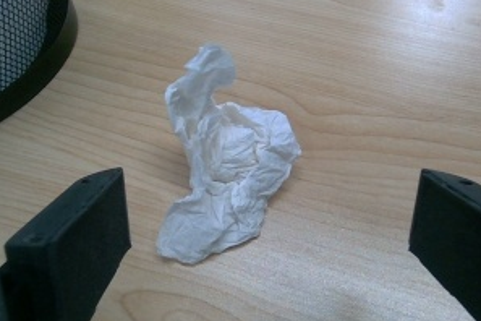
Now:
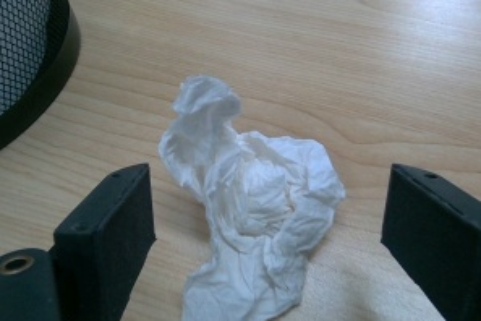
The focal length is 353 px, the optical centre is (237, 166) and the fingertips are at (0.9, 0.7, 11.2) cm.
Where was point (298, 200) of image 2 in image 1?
[262, 154]
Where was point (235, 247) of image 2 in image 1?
[209, 190]
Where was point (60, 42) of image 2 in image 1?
[60, 27]
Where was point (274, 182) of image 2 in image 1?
[244, 138]
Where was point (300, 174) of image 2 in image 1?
[265, 134]
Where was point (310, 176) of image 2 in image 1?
[273, 135]
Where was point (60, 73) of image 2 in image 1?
[59, 54]
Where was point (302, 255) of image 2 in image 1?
[262, 199]
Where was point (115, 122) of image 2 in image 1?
[109, 96]
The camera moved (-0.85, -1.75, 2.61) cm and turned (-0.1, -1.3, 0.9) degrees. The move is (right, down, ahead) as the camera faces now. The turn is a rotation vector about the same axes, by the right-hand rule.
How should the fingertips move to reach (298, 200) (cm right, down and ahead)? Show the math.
In image 1: (262, 154)
Lens distortion: small
Without the rotation = (262, 154) rotated by (0.1, 1.3, -0.9) degrees = (270, 153)
Shift in y = 153 - 200 = -47 px
Pixels from centre = 153 - 166 = -13 px
Depth = (focal length * move down - pixels from centre * move ahead) / shift = (353 * (-1.75) - (-13) * 2.61) / (-47) = (-617.75 - (-33.93)) / (-47) = -583.82 / (-47) = 12.4 cm
Right of the camera = (x - centre x) * depth / focal length = (298 - 237) * 12.4 / 353 = 2.1 cm
Down from the camera = (y - centre y) * depth / focal length = (200 - 166) * 12.4 / 353 = 1.2 cm
Offset = (right, down, depth) - fingertips = (2.1, 1.2, 12.4) - (0.9, 0.7, 11.2) = (1.2, 0.5, 1.2) cm
Would the fingertips close on that exact spot? maybe
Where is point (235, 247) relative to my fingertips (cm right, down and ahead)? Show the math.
In image 1: (209, 190)
Lens distortion: small
Without the rotation = (209, 190) rotated by (0.1, 1.3, -0.9) degrees = (217, 190)
Shift in y = 190 - 247 = -57 px
Pixels from centre = 190 - 166 = 24 px
Depth = (focal length * move down - pixels from centre * move ahead) / shift = (353 * (-1.75) - 24 * 2.61) / (-57) = (-617.75 - 62.64) / (-57) = -680.39 / (-57) = 11.9 cm
Right of the camera = (x - centre x) * depth / focal length = (235 - 237) * 11.9 / 353 = -0.1 cm
Down from the camera = (y - centre y) * depth / focal length = (247 - 166) * 11.9 / 353 = 2.7 cm
Offset = (right, down, depth) - fingertips = (-0.1, 2.7, 11.9) - (0.9, 0.7, 11.2) = (-1.0, 2.0, 0.7) cm
Would the fingertips close on that exact spot? no
